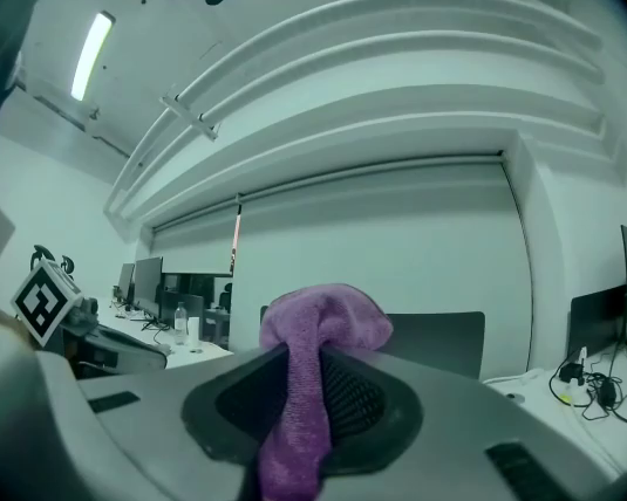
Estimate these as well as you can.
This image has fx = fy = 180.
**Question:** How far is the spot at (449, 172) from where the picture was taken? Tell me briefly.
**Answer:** Close to 76.3 cm.

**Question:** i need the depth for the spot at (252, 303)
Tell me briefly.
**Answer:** Depth: 103.9 cm.

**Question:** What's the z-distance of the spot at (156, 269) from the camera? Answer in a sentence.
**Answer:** I'd say 83.5 cm.

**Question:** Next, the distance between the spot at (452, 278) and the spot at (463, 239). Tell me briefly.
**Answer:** 18.9 cm

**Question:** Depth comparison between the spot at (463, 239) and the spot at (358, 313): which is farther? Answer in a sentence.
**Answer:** The spot at (463, 239) lies farther out.

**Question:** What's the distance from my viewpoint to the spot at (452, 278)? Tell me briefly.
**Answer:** Somewhere near 67.4 cm.

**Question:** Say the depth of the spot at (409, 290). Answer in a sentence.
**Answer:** It's about 73.8 cm away.

